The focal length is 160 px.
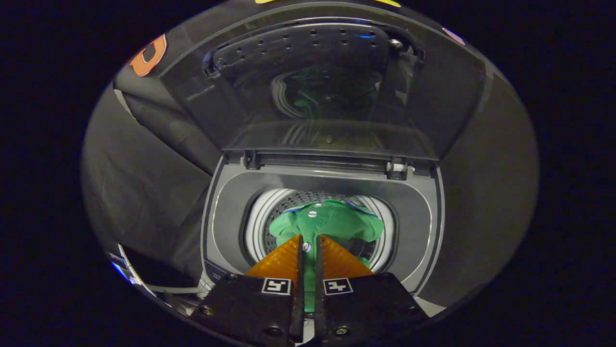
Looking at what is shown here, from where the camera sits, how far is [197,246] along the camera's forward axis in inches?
33.26

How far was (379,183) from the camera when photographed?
178 mm

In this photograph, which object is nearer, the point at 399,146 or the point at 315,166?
the point at 399,146

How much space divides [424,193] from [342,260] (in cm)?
14.0

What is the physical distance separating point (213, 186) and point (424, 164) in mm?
310

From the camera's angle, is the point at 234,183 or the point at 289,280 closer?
the point at 289,280

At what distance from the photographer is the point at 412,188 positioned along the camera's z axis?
16.2cm

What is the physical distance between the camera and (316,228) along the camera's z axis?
0.149 meters

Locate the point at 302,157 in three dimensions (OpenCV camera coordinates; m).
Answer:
(-0.013, -0.027, 0.207)

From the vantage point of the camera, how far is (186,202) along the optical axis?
0.769 metres

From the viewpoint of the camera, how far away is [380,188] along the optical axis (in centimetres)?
18.8

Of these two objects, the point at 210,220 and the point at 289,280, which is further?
the point at 210,220

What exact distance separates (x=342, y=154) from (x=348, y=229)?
103 millimetres

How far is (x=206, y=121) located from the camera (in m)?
0.166

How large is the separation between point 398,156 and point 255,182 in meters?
0.208

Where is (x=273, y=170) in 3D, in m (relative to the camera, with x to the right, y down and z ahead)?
(-0.052, -0.006, 0.202)

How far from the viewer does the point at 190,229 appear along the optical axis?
844 mm

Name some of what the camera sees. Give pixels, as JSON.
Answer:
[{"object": "washing machine", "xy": [423, 212]}, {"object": "green shirt", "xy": [336, 222]}]
